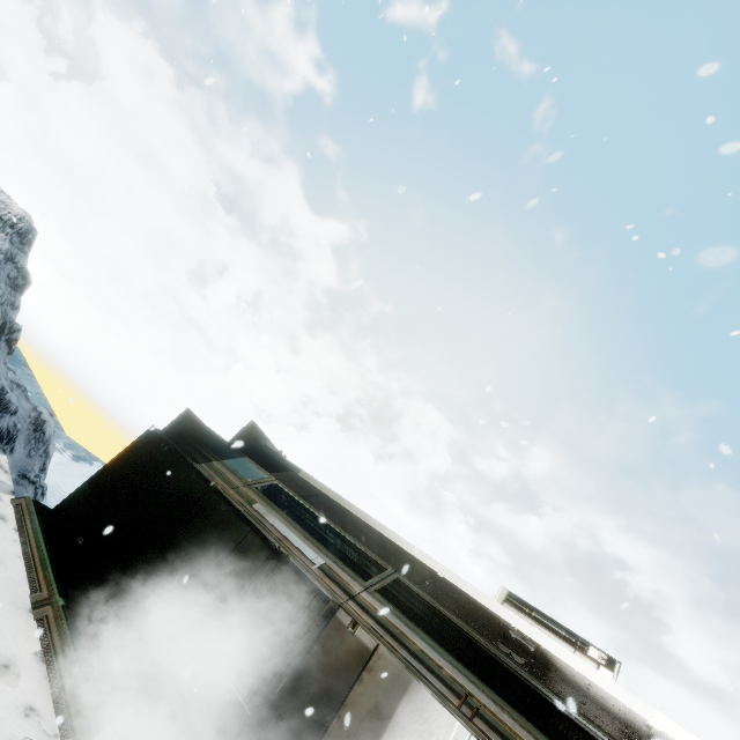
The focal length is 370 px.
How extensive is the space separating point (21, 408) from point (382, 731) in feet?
49.5

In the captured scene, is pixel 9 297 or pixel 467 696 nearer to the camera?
pixel 467 696

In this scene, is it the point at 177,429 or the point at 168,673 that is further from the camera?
the point at 177,429

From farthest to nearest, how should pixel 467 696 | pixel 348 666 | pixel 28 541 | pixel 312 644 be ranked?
pixel 28 541 → pixel 312 644 → pixel 348 666 → pixel 467 696

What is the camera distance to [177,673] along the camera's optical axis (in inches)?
198

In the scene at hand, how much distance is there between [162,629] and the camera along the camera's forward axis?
5.56 meters

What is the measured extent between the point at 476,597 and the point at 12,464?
13.2 metres

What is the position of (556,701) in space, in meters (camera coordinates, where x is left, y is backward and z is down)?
(-2.26, -4.47, 4.00)

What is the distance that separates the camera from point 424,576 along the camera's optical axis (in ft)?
24.0

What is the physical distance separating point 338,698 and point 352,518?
14.8ft

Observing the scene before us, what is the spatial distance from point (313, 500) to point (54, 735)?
5626 mm

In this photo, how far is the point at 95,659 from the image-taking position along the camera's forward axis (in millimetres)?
5379

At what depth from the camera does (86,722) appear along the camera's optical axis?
4375 mm

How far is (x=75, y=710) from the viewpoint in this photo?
4.47 metres

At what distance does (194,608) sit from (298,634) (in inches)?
74.2

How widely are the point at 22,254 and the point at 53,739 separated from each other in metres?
12.3

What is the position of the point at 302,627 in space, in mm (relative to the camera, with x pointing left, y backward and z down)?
(903, -4941, 3436)

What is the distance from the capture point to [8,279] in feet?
34.7

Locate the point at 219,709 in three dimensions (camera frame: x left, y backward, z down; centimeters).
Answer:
(186, -457, 419)

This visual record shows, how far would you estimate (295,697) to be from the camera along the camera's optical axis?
4.60 m

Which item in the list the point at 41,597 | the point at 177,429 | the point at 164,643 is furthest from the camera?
the point at 177,429

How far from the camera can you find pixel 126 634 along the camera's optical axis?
5.70 meters

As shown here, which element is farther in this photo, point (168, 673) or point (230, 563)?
point (230, 563)
